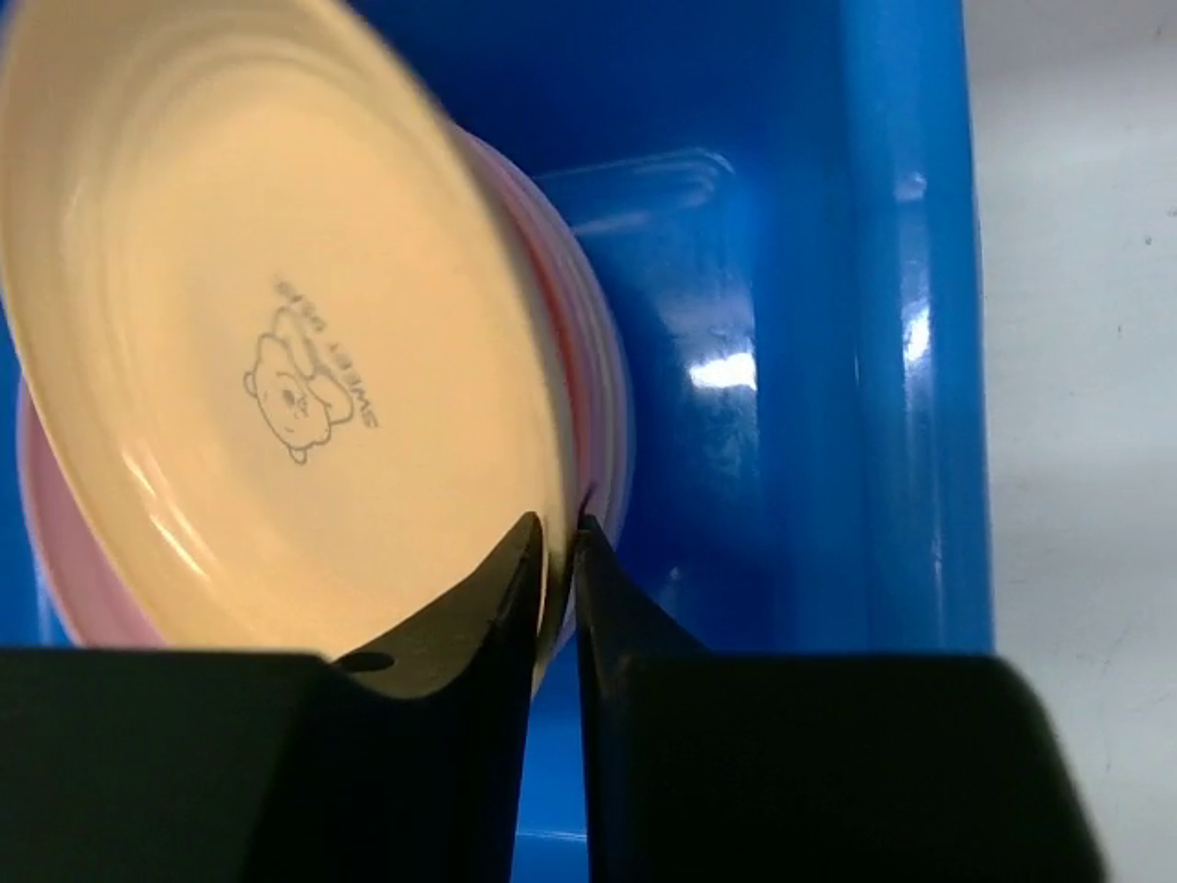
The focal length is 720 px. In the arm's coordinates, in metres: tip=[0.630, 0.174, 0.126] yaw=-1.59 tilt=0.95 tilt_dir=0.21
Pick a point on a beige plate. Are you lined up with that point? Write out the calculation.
Beige plate: pixel (287, 348)
Going straight down, the gripper lands at: (658, 510)
Offset right in the picture ~ -0.071 m
Offset up in the picture ~ 0.042 m
Picture right, in the arm's axes = (cos(yaw), sin(yaw)) = (cos(-1.59), sin(-1.59)) = (-0.019, -1.000)
Picture up, in the arm's axes = (-sin(yaw), cos(yaw)) = (1.000, -0.019)
Move = offset right * picture right + offset up * picture up = -0.071 * (-0.019, -1.000) + 0.042 * (1.000, -0.019) = (0.043, 0.070) m
Target = tip + move = (0.630, 0.174) + (0.043, 0.070) = (0.673, 0.244) m
Distance to move = sqrt(0.043**2 + 0.070**2) = 0.082 m
Lined up (within 0.02 m)? 0.082 >= 0.02, so no
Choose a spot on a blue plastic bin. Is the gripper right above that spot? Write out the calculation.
Blue plastic bin: pixel (754, 164)
Going straight down, the gripper lands at: (658, 510)
Offset right in the picture ~ 0.033 m
Offset up in the picture ~ 0.110 m
Picture right, in the arm's axes = (cos(yaw), sin(yaw)) = (cos(-1.59), sin(-1.59)) = (-0.019, -1.000)
Picture up, in the arm's axes = (-sin(yaw), cos(yaw)) = (1.000, -0.019)
Move = offset right * picture right + offset up * picture up = 0.033 * (-0.019, -1.000) + 0.110 * (1.000, -0.019) = (0.109, -0.035) m
Target = tip + move = (0.630, 0.174) + (0.109, -0.035) = (0.739, 0.139) m
Distance to move = sqrt(0.109**2 + (-0.035)**2) = 0.114 m
Lined up (within 0.02 m)? 0.114 >= 0.02, so no
